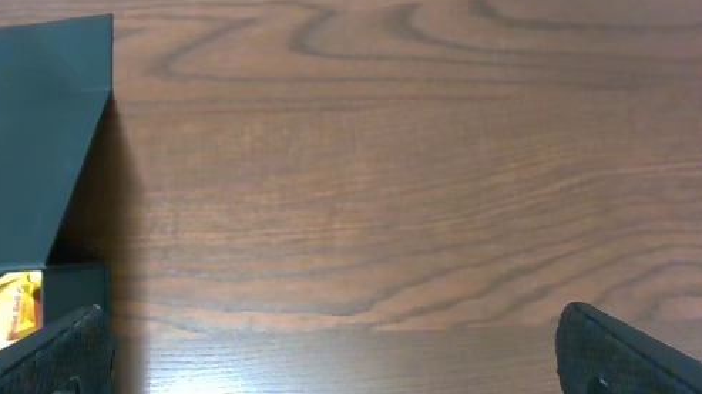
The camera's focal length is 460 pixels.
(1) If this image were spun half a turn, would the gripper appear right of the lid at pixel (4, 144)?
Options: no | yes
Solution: no
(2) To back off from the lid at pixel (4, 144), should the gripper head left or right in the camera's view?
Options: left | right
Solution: right
